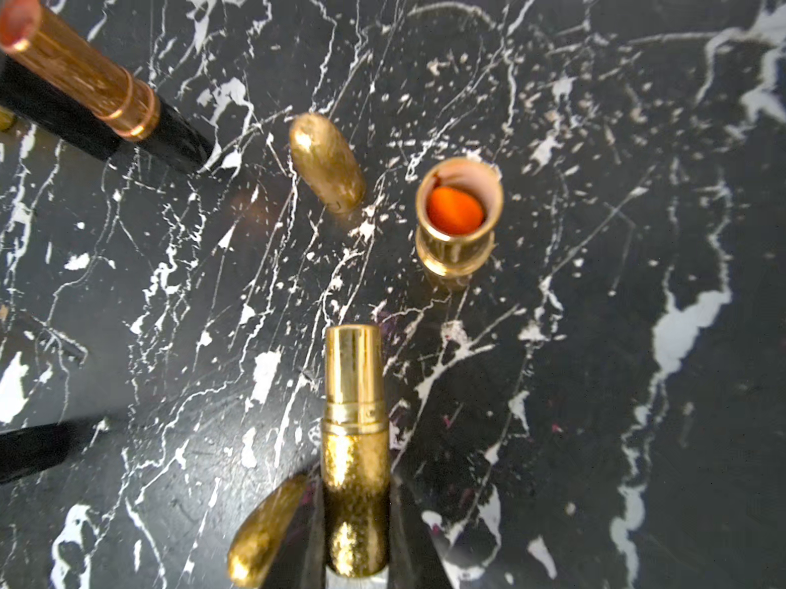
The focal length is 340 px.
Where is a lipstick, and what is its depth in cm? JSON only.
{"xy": [41, 42], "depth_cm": 9.3}
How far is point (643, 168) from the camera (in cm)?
11.2
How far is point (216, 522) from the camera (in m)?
0.134
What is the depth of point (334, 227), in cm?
13.6
